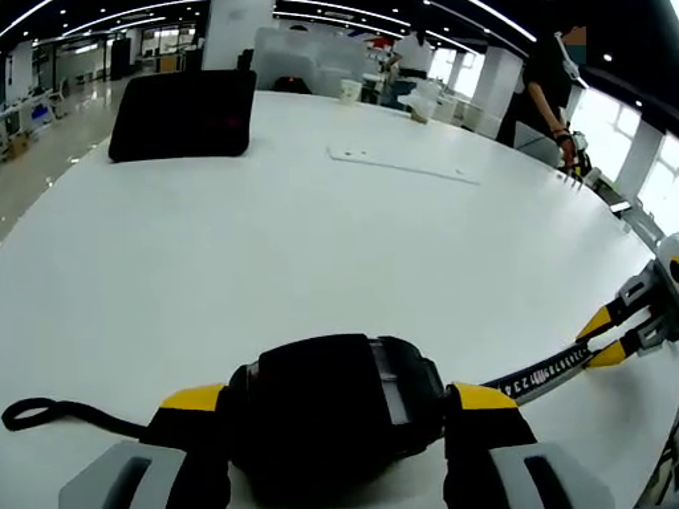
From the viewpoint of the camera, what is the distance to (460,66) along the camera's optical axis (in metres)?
4.852

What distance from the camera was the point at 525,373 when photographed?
0.170 metres

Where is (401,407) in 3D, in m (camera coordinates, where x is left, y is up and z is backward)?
(-0.017, -0.043, -0.069)

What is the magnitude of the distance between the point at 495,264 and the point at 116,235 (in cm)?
41.7

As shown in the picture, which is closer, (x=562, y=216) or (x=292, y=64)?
(x=562, y=216)

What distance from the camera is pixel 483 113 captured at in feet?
14.401

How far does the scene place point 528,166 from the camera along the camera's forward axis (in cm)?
88.1

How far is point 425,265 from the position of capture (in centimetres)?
26.3

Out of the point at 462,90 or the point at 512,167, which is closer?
the point at 512,167

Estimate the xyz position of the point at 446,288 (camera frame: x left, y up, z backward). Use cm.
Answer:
(-9.8, -3.1, -24.5)

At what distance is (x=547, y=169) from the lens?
1.036 metres

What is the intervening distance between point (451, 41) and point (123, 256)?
7.121 m

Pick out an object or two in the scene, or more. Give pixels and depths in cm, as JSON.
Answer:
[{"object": "case", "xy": [325, 412], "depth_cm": 6.6}]

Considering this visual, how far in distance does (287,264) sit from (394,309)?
0.095 meters

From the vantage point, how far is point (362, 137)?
55.1 cm

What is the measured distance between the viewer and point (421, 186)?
1.351 ft

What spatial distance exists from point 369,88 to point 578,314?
3.394 metres

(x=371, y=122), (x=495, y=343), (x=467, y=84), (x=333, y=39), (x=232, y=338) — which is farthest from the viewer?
(x=467, y=84)
